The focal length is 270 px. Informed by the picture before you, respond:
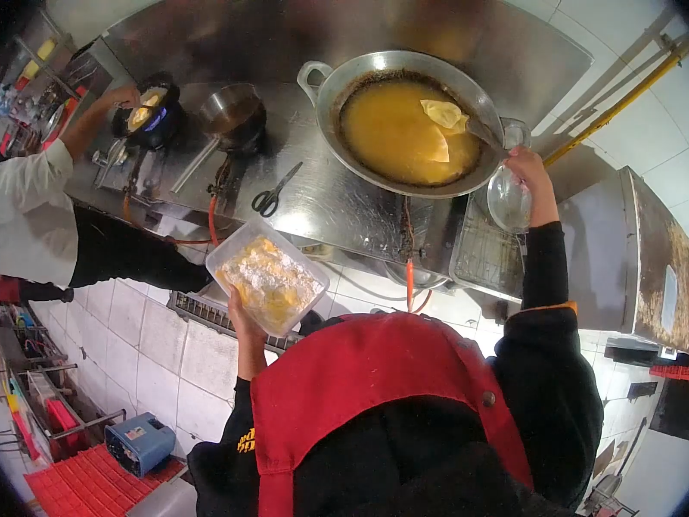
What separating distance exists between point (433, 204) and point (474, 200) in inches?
5.27

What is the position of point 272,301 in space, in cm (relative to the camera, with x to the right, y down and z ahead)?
(-15.2, 9.0, 54.1)

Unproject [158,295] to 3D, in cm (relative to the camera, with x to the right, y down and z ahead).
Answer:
(-118.4, 23.0, 137.5)

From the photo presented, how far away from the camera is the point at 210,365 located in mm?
1279

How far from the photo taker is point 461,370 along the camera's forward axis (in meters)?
0.20

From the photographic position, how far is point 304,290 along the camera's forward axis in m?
0.57

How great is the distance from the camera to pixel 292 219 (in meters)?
0.76

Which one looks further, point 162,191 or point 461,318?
point 461,318

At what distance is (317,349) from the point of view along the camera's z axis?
0.911 feet

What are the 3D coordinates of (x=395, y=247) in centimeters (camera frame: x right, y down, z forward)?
(13.8, -3.0, 71.7)

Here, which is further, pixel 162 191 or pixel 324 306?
pixel 324 306

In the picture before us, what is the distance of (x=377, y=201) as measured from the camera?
742 mm

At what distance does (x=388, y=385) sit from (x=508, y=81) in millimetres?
1095

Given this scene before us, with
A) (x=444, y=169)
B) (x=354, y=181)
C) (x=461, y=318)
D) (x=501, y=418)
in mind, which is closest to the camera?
(x=501, y=418)

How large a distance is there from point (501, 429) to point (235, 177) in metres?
0.88

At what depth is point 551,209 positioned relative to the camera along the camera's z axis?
1.051ft

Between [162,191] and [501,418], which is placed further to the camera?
[162,191]

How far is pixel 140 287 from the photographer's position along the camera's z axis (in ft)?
4.52

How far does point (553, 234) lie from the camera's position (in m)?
0.31

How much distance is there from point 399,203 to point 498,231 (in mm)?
329

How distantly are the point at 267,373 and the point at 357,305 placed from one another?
1.08m

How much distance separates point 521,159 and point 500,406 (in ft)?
1.28

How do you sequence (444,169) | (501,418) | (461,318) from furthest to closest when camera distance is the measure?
(461,318) → (444,169) → (501,418)
